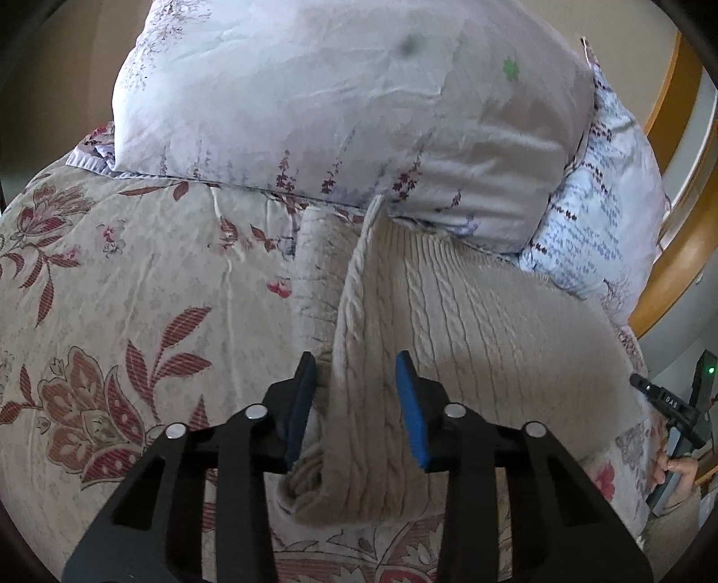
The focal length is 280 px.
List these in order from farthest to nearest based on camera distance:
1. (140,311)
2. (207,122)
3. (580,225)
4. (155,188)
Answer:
1. (580,225)
2. (155,188)
3. (207,122)
4. (140,311)

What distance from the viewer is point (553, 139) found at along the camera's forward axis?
0.708ft

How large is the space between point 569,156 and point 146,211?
0.476m

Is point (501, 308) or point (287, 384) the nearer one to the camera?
point (287, 384)

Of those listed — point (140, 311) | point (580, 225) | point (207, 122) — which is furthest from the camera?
point (580, 225)

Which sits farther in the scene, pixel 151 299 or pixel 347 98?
pixel 347 98

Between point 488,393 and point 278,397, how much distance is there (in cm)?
13.4

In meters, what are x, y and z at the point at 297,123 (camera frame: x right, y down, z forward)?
(-0.043, -0.121, 0.167)

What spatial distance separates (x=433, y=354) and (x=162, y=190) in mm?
255

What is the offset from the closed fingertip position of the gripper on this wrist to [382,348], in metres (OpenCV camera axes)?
(0.013, -0.006, 0.010)

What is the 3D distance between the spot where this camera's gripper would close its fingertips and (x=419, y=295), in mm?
74

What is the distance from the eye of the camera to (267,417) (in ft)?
0.239

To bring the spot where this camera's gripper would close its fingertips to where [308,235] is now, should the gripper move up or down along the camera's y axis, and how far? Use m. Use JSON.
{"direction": "up", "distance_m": 0.073}

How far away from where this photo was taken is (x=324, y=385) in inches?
4.71

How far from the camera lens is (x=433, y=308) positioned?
0.592 feet

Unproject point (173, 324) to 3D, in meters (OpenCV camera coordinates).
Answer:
(-0.102, 0.017, 0.128)

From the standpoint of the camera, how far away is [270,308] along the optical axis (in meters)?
0.159

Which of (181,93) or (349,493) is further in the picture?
(181,93)

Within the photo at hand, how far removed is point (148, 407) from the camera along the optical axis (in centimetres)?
9.6

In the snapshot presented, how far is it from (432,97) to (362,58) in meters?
0.059

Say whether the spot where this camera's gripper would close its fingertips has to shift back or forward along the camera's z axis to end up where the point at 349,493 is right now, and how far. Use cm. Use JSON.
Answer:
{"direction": "back", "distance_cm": 4.1}

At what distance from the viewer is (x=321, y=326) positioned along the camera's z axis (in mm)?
138

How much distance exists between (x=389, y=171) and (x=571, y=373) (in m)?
0.263

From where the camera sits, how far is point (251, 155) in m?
0.184

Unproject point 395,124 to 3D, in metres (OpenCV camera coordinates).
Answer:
(0.028, -0.125, 0.176)

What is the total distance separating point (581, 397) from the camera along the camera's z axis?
0.193m

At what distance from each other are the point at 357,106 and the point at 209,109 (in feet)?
0.366
